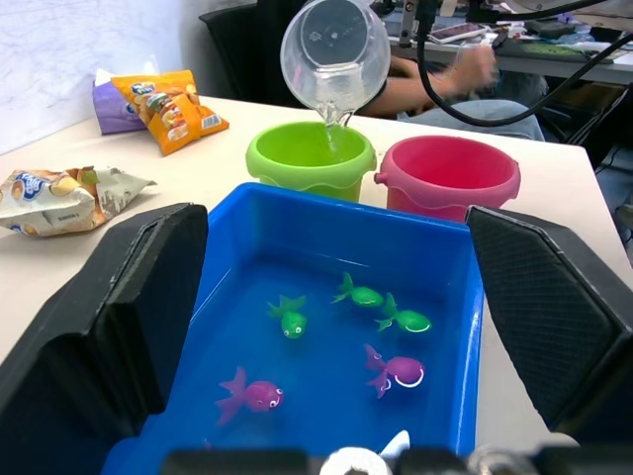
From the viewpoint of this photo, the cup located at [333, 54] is 39.5 cm away.
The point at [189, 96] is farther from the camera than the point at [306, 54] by 23.0 cm.
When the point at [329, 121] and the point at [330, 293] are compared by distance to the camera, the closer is the point at [330, 293].
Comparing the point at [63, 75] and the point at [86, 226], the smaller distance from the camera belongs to the point at [86, 226].
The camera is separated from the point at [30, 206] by 38.4 cm.
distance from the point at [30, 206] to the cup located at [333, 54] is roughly 34.0 cm
